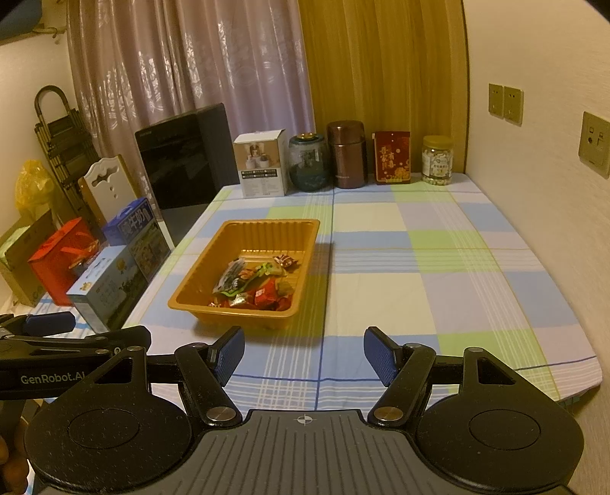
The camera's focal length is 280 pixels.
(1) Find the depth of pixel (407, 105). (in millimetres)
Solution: 741 millimetres.
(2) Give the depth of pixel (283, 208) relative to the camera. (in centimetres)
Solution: 78 centimetres.
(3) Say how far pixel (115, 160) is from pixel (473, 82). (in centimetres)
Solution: 177 centimetres.
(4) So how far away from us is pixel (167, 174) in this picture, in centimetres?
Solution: 104 centimetres.
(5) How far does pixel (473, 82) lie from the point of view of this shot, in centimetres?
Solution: 63 centimetres.
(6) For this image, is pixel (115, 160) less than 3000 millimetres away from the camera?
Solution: Yes.
